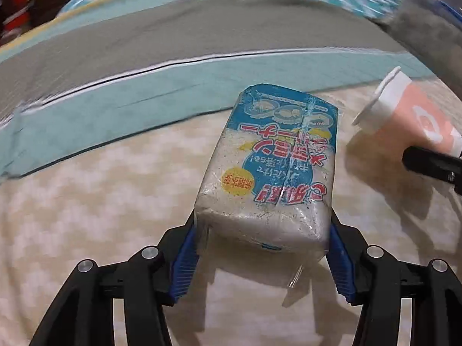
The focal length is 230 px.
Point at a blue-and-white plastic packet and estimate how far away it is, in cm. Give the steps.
Location: (273, 170)
Opposite edges: (212, 158), (333, 176)
Apparent size = √((333 - 212)² + (176 - 158)²) = 122 px
Physical size ≈ 6.0 cm
Depth = focal length × physical size / apparent size = 230 × 6.0 / 122 = 11.3 cm
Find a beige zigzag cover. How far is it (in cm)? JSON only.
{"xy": [80, 219], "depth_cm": 11.2}
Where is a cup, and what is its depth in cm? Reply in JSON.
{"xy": [410, 113], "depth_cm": 13.5}
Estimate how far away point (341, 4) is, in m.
0.57
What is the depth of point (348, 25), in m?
0.44
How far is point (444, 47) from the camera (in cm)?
47.3
